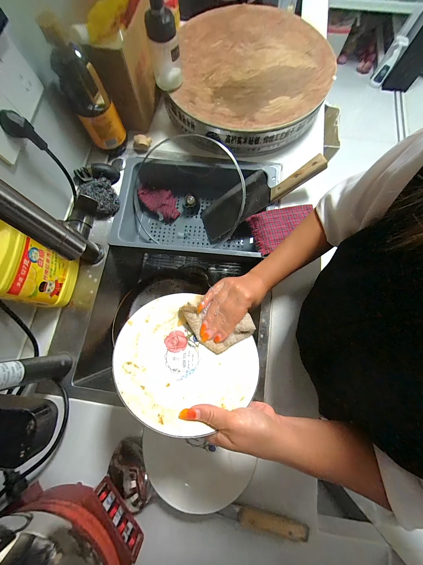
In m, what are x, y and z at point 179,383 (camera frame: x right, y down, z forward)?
(-0.043, 0.137, 0.285)

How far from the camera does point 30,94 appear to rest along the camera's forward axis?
375 millimetres

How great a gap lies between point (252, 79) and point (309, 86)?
144 mm

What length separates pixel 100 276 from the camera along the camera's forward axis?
48.7 centimetres

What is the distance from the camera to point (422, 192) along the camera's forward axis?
181 millimetres

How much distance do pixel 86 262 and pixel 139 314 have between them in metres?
0.25

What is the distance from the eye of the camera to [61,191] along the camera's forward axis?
47.7cm

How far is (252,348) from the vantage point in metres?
0.32

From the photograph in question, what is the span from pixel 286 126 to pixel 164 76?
31.8 centimetres

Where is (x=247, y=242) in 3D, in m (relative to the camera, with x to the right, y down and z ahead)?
(0.099, -0.111, 0.576)

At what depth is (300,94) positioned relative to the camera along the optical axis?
513 mm

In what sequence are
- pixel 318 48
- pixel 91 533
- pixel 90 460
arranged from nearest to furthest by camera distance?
pixel 91 533 < pixel 90 460 < pixel 318 48

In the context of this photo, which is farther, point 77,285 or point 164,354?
point 77,285

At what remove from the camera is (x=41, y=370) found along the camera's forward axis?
0.36 metres

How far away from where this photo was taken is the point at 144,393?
0.829ft

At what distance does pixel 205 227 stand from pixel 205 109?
0.27 m

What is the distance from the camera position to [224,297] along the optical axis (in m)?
0.34

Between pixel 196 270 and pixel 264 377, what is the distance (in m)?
0.38

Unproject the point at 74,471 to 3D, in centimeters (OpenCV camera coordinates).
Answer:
(-24.1, 33.1, 36.7)

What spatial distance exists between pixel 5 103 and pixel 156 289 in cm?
45.1

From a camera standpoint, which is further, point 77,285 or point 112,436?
point 77,285

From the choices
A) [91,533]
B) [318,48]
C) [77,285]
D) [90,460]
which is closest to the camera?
[91,533]

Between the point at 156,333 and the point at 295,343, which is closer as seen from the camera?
the point at 156,333
